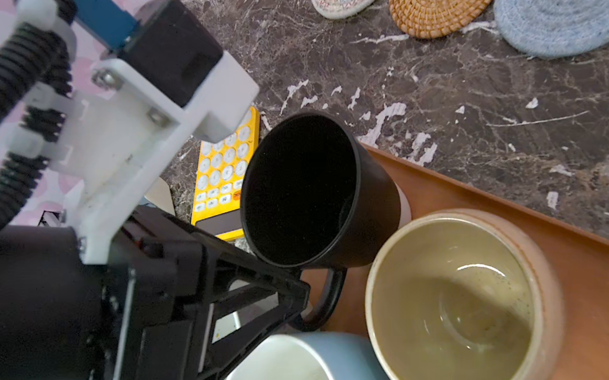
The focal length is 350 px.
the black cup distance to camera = 27 cm
